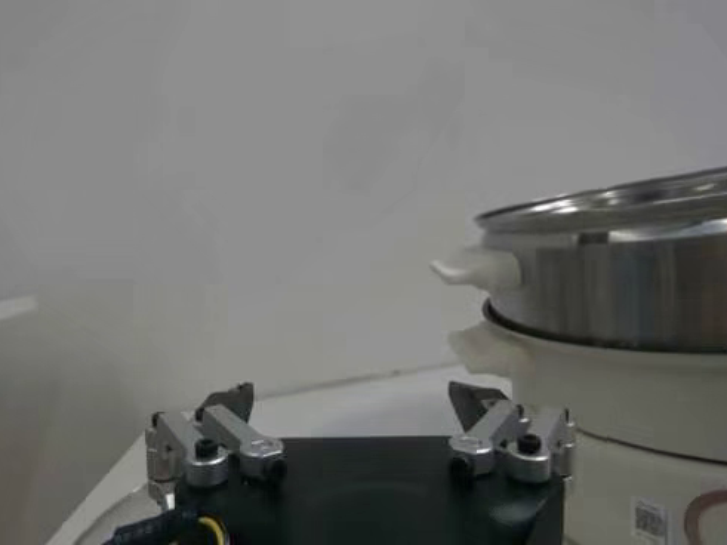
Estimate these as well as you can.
### how far away is pixel column 332, row 88 from the camera in this shot
About 648 millimetres.

### how far away is pixel column 250, row 212 from the camera in this shot
About 665 millimetres.

### how far away is pixel column 647, row 24 from the camera in this shot
About 661 millimetres.

### how far away is pixel column 689, row 397 from the camera in this shot
About 245 millimetres.

